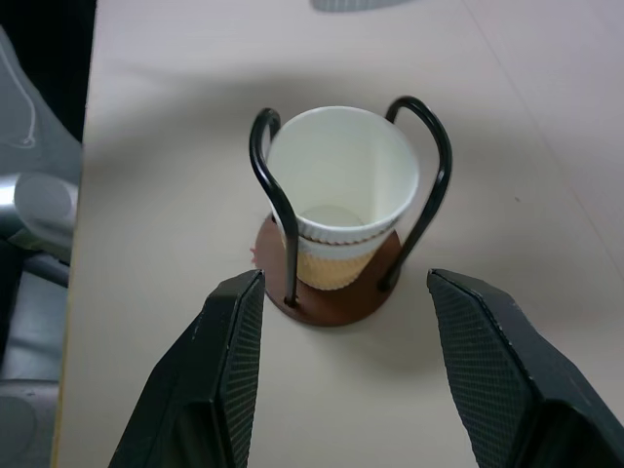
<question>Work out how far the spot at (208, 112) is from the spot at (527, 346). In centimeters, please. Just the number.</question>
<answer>33.0</answer>
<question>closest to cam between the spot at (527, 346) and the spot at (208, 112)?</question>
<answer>spot at (527, 346)</answer>
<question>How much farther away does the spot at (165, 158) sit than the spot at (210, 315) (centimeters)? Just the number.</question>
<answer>24.5</answer>
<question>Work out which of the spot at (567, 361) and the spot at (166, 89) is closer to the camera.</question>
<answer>spot at (567, 361)</answer>
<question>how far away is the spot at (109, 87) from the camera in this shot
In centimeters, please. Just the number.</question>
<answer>35.3</answer>
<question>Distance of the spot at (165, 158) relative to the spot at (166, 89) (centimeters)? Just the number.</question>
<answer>7.9</answer>
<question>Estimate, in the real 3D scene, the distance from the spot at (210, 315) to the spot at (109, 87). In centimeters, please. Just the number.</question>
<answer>35.6</answer>
